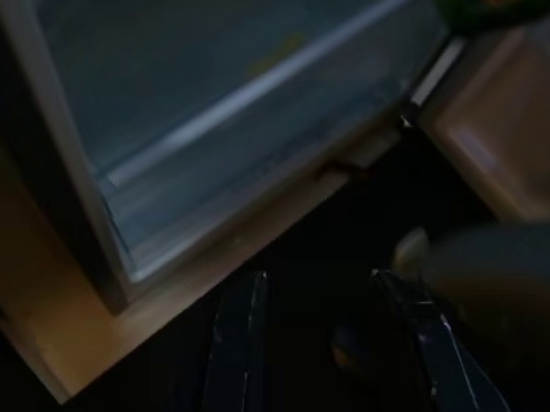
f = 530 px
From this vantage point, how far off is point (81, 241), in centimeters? 42.9 cm
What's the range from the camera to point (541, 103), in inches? 21.4 in
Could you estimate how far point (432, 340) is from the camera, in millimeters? 80 mm
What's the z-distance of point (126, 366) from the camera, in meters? 0.640 m
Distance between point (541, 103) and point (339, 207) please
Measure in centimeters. 31.2 cm
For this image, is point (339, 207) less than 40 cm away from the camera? no
